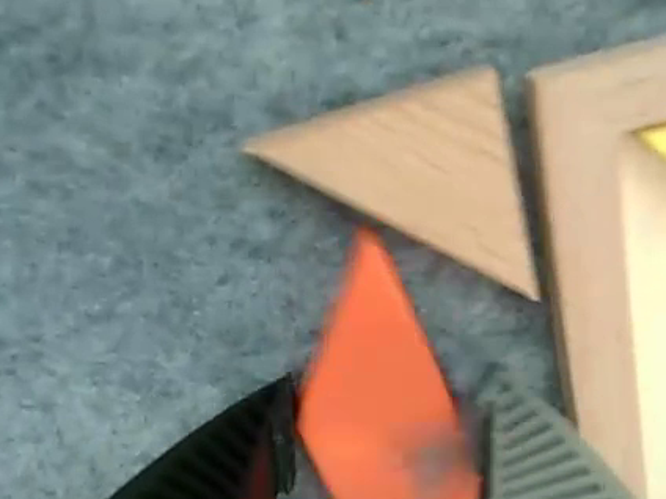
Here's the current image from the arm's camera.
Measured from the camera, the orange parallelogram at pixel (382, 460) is 4.6 inches away.
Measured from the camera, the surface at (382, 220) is 4.0 inches away.
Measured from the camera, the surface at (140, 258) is 4.4 inches away.
